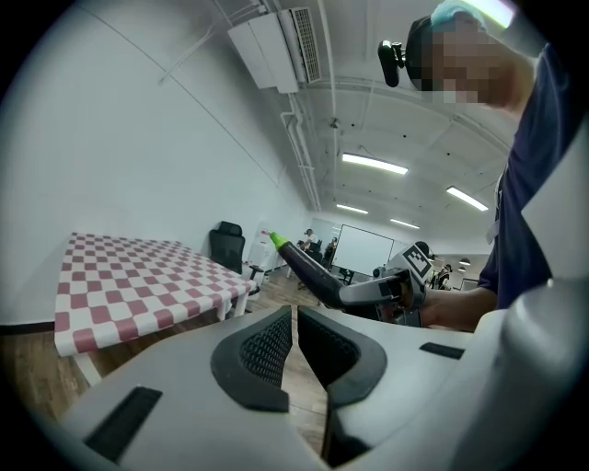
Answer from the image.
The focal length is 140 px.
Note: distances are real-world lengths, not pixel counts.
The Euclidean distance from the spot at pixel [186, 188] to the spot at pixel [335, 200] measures 510.7 cm.
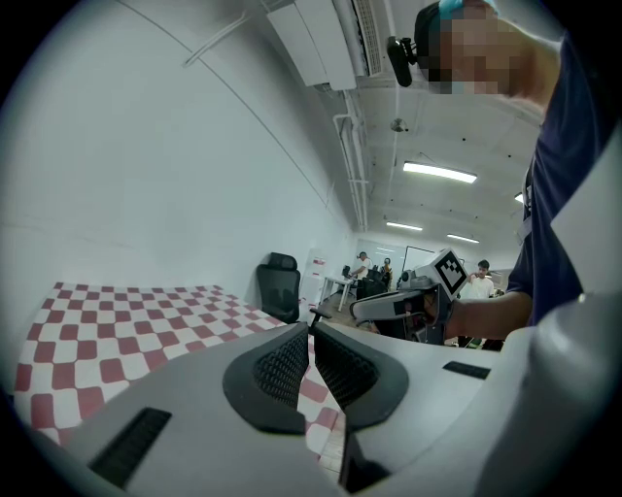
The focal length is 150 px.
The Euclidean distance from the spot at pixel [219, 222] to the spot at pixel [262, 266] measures 58.5 cm.
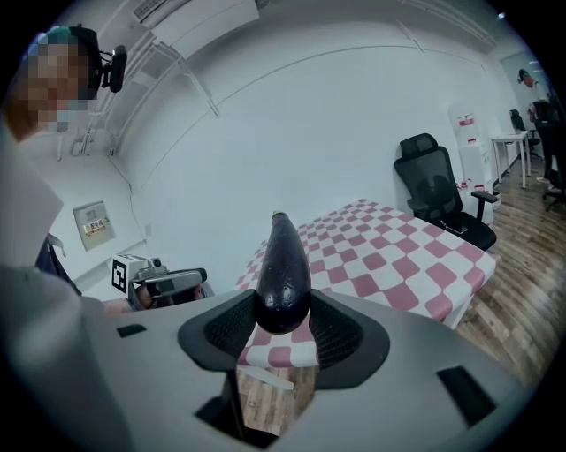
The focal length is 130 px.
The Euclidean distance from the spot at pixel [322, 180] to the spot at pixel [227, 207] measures 88.0 cm.
